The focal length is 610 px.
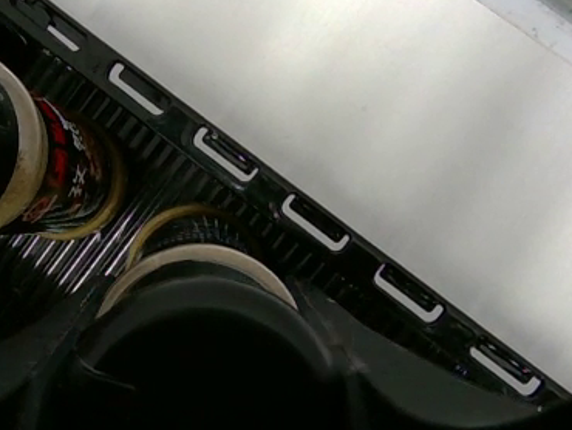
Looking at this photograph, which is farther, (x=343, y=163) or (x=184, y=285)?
(x=343, y=163)

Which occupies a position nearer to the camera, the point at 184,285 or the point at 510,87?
the point at 184,285

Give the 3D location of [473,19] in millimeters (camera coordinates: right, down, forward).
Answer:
(58, -61, 199)

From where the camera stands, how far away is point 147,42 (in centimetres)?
19.7

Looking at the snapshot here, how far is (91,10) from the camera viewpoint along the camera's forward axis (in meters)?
0.197

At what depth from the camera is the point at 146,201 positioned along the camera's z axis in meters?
0.190

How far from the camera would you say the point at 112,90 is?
0.145 m

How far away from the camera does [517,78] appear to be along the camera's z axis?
19.9 centimetres

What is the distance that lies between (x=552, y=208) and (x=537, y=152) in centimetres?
1.8

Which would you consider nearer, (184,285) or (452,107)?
(184,285)

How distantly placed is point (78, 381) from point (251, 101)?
0.412ft

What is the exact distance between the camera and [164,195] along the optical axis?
19.0cm

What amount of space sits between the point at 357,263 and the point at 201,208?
0.193ft

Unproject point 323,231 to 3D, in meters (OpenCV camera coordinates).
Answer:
(0.009, 0.004, 0.147)

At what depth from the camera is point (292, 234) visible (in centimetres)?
14.7

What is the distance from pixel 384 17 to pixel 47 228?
123mm

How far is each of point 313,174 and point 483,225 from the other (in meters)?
0.054

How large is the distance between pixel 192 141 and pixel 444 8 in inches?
4.00

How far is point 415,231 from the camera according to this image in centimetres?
19.7

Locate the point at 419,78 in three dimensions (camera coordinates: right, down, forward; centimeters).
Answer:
(4.1, -4.3, 19.9)

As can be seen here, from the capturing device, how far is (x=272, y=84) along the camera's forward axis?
0.197 metres
